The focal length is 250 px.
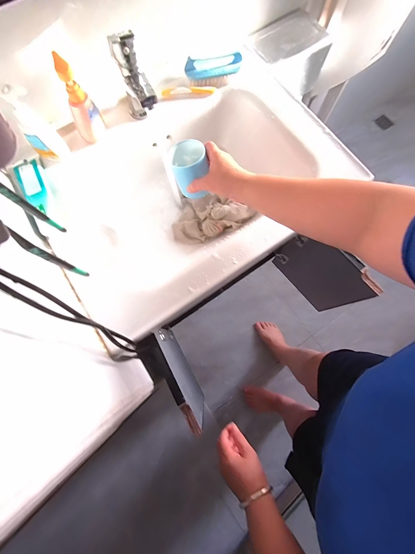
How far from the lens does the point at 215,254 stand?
1.509 feet

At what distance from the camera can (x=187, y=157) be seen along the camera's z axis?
497 mm

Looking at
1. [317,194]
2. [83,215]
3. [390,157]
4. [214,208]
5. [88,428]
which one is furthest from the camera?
[390,157]

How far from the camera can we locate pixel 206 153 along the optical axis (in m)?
0.45

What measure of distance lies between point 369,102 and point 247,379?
1.74m

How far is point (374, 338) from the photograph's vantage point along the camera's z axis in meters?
1.14

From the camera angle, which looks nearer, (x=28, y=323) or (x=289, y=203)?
(x=28, y=323)

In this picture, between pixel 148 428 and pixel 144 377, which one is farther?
pixel 148 428

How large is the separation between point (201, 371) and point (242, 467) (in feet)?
2.30

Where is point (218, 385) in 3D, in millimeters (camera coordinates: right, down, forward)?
(49, 488, 1120)

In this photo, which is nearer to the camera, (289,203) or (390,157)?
(289,203)

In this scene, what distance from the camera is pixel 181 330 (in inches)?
44.98

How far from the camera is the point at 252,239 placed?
469mm

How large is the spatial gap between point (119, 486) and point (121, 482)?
0.054 feet

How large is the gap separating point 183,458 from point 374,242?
1.16 meters

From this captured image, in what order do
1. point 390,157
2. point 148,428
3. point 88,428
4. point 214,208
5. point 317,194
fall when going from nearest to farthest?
point 88,428 → point 317,194 → point 214,208 → point 148,428 → point 390,157

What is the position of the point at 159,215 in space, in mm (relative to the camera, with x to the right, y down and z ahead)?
(-116, -150, 607)

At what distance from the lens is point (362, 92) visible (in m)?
1.48

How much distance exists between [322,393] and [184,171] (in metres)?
0.63

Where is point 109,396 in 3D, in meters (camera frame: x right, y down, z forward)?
(-0.130, 0.158, 0.330)

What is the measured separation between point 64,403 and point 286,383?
101.7cm

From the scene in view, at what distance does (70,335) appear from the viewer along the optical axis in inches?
13.39

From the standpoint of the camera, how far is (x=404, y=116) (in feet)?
4.80
